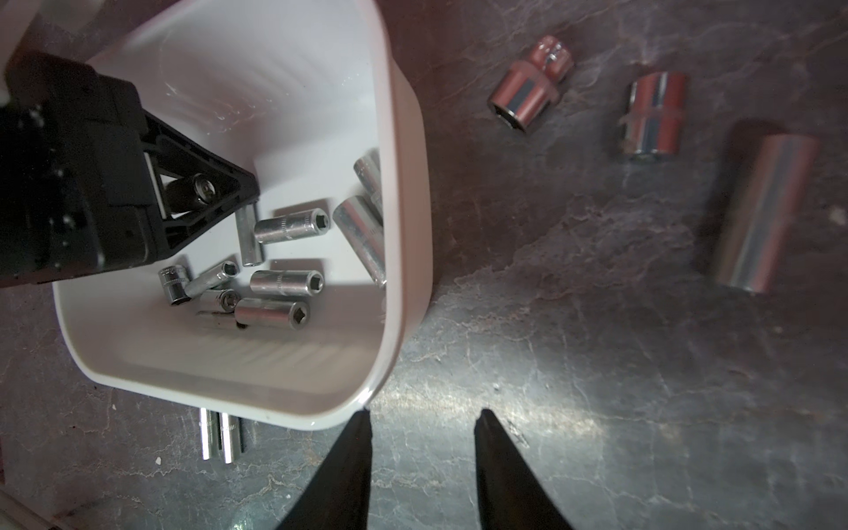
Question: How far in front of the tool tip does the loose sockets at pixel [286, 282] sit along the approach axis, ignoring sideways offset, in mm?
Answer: roughly 96mm

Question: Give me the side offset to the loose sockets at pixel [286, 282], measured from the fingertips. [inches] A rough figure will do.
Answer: 3in left

